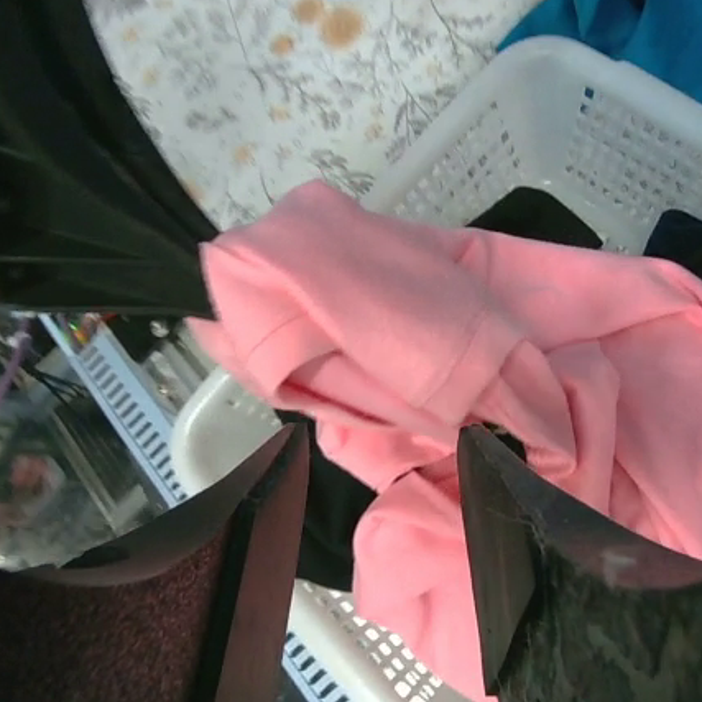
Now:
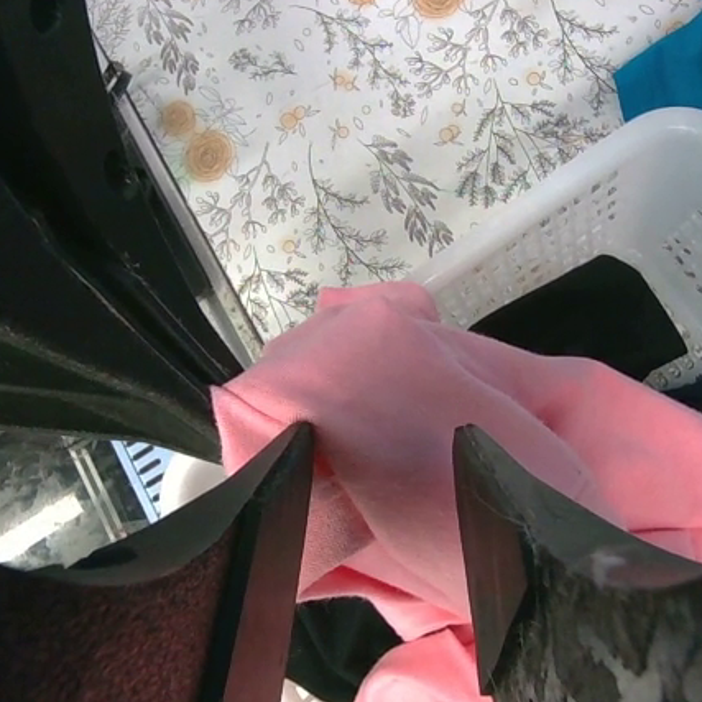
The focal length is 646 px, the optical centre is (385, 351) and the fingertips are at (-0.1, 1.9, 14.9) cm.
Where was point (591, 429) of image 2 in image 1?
[494, 275]
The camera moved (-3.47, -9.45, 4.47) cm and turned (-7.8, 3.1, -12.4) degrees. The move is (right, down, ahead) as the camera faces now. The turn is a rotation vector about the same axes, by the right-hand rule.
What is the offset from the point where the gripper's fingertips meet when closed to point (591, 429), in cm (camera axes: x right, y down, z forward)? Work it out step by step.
Match in image 1: (494, 275)
Lens distortion: small
With the camera's turn undone = (494, 275) rotated by (7.8, -3.1, 12.4) degrees = (484, 208)
Shift in y = 208 − 429 = -221 px
Pixels from centre = 208 − 351 = -143 px
Depth = (focal length × move down − pixels from centre × move ahead) / shift = (646 × (-9.45) − (-143) × 4.47) / (-221) = (-6104.7 − (-639.21)) / (-221) = -5465.49 / (-221) = 24.7 cm
Right of the camera = (x − centre x) × depth / focal length = (591 − 385) × 24.7 / 646 = 7.9 cm
Down from the camera = (y − centre y) × depth / focal length = (429 − 351) × 24.7 / 646 = 3.0 cm
Offset = (right, down, depth) − fingertips = (7.9, 3.0, 24.7) − (-0.1, 1.9, 14.9) = (8.0, 1.1, 9.8) cm
Between the fingers? no
